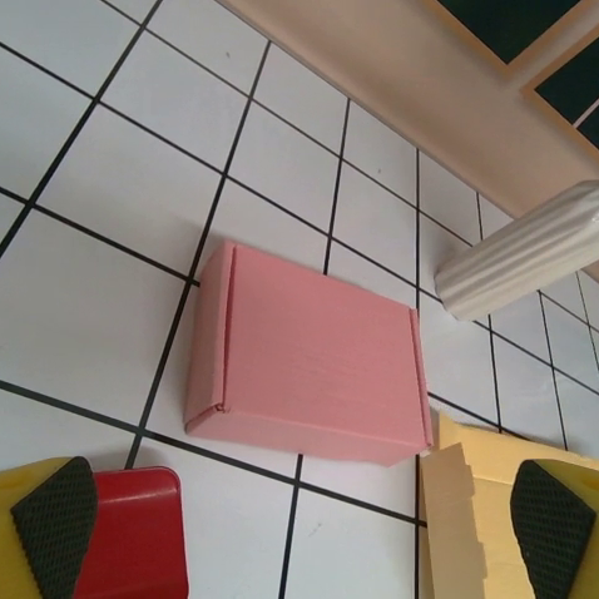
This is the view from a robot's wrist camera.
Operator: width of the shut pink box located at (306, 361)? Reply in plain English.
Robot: About 0.112 metres, judging by the image.
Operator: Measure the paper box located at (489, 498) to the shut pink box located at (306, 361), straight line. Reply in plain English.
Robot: It's about 0.211 metres.
